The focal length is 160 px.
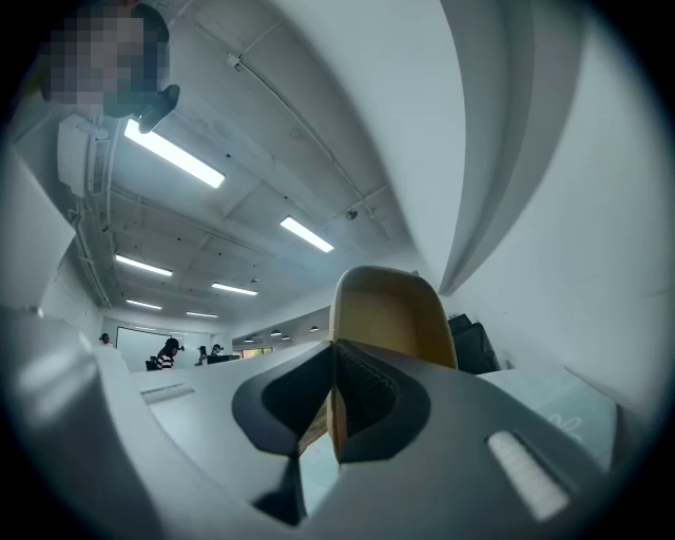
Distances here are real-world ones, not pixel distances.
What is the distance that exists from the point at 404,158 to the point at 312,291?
13.973ft

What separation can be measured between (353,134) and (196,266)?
16.251 feet

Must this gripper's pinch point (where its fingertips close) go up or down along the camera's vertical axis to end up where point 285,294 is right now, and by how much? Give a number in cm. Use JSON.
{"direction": "down", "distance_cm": 91.2}

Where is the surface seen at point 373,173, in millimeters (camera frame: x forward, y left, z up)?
(2148, -528, 1384)

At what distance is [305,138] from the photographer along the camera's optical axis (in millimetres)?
1647

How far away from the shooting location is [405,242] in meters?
3.629

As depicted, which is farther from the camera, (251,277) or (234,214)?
(251,277)

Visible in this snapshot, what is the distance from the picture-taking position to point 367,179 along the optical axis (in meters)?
2.237

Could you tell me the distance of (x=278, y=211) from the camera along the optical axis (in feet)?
8.820

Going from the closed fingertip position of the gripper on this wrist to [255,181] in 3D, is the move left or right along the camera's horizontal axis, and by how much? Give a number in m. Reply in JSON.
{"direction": "left", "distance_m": 1.232}

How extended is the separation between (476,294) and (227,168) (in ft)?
10.707

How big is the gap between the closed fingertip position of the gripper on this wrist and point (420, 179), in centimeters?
104.8

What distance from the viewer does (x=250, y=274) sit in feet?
15.290

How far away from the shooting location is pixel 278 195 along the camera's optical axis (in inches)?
94.51

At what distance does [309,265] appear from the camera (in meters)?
4.671

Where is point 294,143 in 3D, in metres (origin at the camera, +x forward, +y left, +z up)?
(1.678, 0.547, 1.540)

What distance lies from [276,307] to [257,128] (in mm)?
5088

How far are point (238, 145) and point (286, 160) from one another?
643mm

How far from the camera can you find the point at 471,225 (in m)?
0.679

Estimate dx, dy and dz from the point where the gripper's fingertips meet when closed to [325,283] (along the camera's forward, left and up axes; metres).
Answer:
(4.438, 0.366, -0.429)

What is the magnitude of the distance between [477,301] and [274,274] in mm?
5045

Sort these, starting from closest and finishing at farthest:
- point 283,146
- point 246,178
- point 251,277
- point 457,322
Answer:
1. point 457,322
2. point 283,146
3. point 246,178
4. point 251,277

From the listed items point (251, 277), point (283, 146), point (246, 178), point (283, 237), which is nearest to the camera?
point (283, 146)

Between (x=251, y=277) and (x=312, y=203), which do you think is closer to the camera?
(x=312, y=203)

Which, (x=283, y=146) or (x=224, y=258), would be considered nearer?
(x=283, y=146)

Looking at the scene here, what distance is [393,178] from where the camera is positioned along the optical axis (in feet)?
5.208

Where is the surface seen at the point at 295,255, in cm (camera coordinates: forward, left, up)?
(405.0, 110.3, 27.7)
